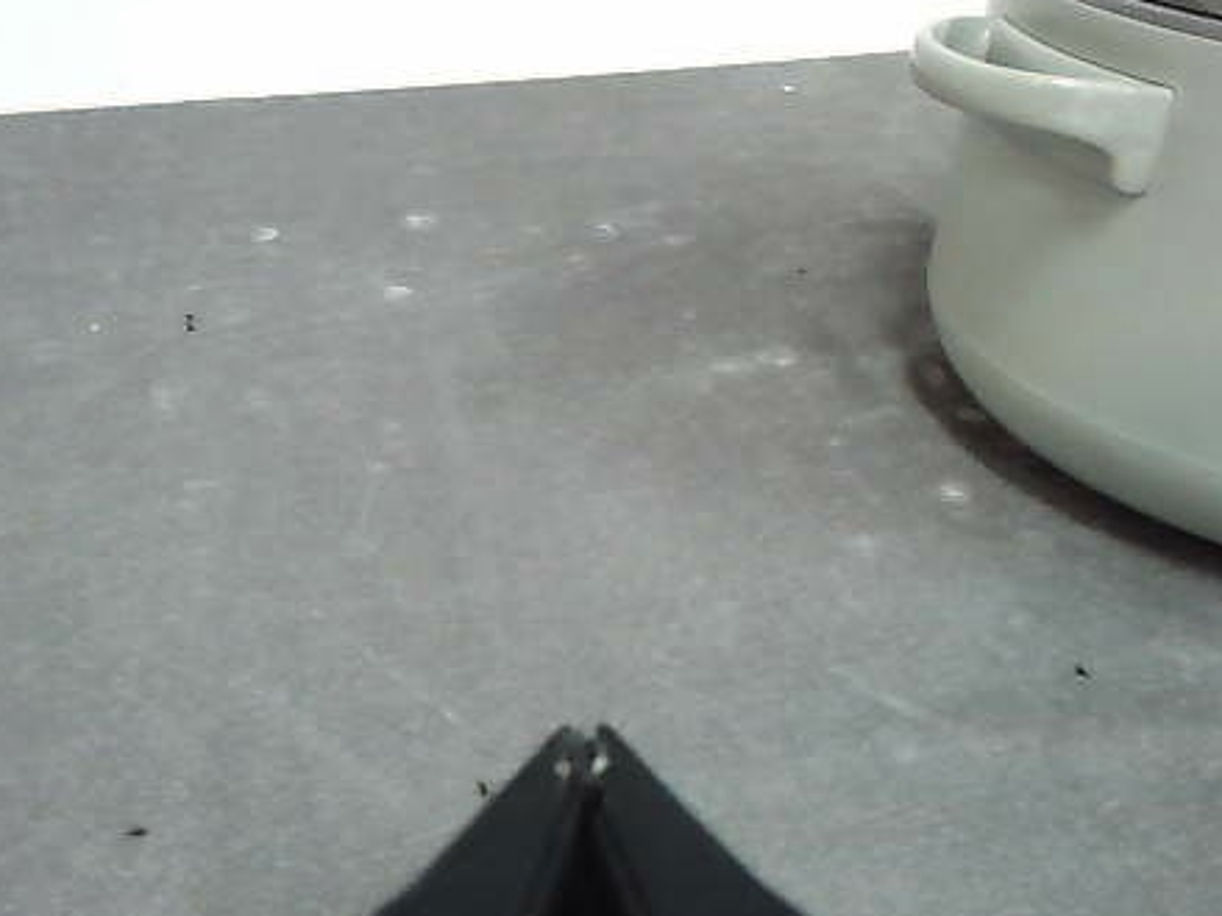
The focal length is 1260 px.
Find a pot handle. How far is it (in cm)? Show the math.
Pixel: (981, 65)
Endpoints: (913, 44), (1160, 147)
Apparent size = √((1160 - 913)² + (147 - 44)²) = 268 px
True size ≈ 6.2 cm
Depth = focal length · true size / apparent size = 1260 · 6.2 / 268 = 29.1 cm
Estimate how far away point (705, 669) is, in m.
0.305
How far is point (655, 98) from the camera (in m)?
0.682
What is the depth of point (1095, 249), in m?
0.309
